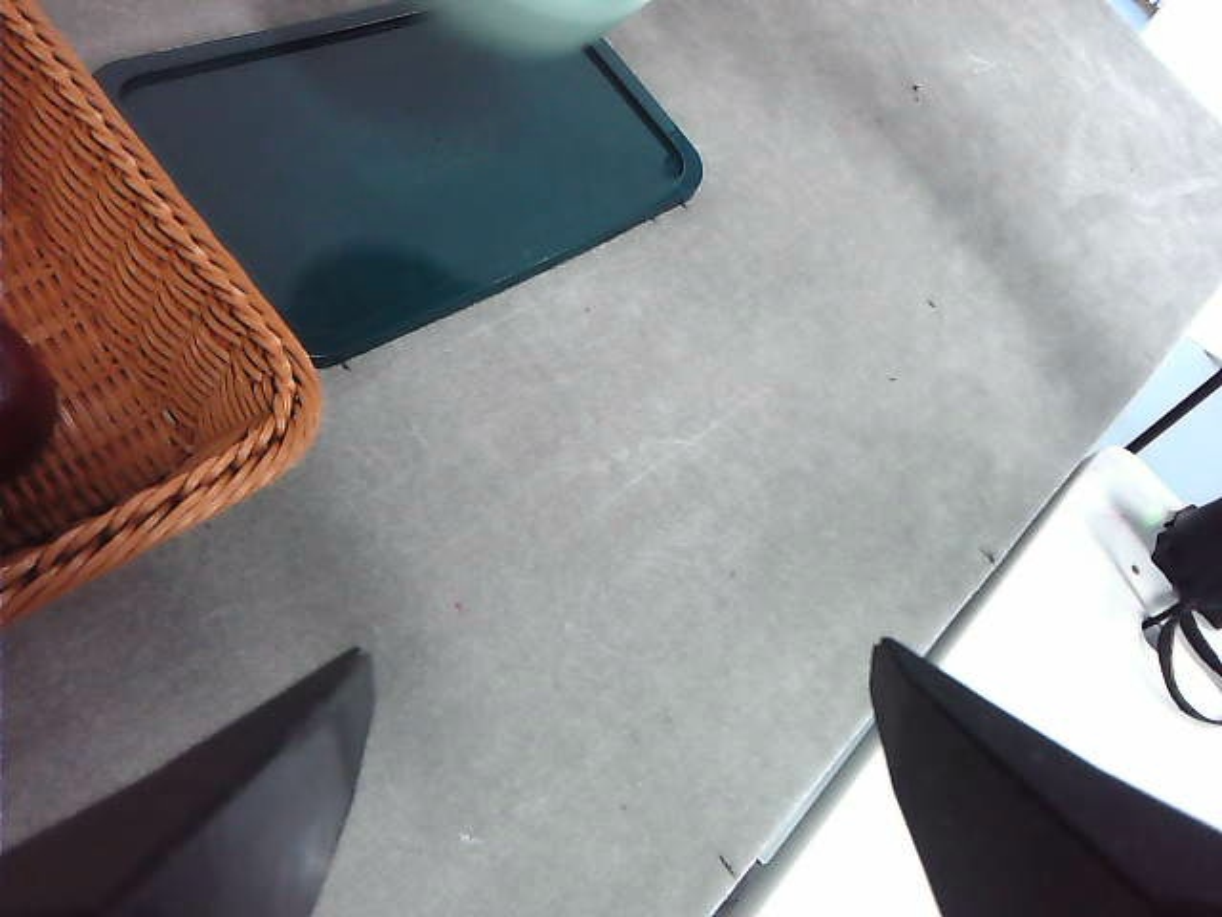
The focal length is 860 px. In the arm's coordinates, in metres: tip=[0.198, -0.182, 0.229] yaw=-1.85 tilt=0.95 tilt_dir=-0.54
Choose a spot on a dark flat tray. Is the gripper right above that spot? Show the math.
Dark flat tray: pixel (380, 174)
Spot straight below the gripper: (422, 858)
Error right in the picture ≈ -0.055 m
Error up in the picture ≈ 0.283 m
Picture right, in the arm's axes = (cos(yaw), sin(yaw)) = (cos(-1.85), sin(-1.85)) = (-0.276, -0.961)
Picture up, in the arm's axes = (-sin(yaw), cos(yaw)) = (0.961, -0.276)
Move = error right · picture right + error up · picture up = -0.055 · (-0.276, -0.961) + 0.283 · (0.961, -0.276) = (0.287, -0.025) m
Target = tip + move = (0.198, -0.182) + (0.287, -0.025) = (0.485, -0.207) m
Distance to move = √(0.287² + (-0.025)²) = 0.288 m
Lined up (within 0.02 m)? 0.288 ≥ 0.02, so no
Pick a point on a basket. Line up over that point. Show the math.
Basket: pixel (136, 362)
Spot straight below the gripper: (422, 858)
Error right in the picture ≈ -0.123 m
Error up in the picture ≈ 0.155 m
Picture right, in the arm's axes = (cos(yaw), sin(yaw)) = (cos(-1.85), sin(-1.85)) = (-0.276, -0.961)
Picture up, in the arm's axes = (-sin(yaw), cos(yaw)) = (0.961, -0.276)
Move = error right · picture right + error up · picture up = -0.123 · (-0.276, -0.961) + 0.155 · (0.961, -0.276) = (0.183, 0.075) m
Target = tip + move = (0.198, -0.182) + (0.183, 0.075) = (0.381, -0.107) m
Distance to move = √(0.183² + 0.075²) = 0.198 m
Lined up to begin with (within 0.02 m)? 0.198 ≥ 0.02, so no
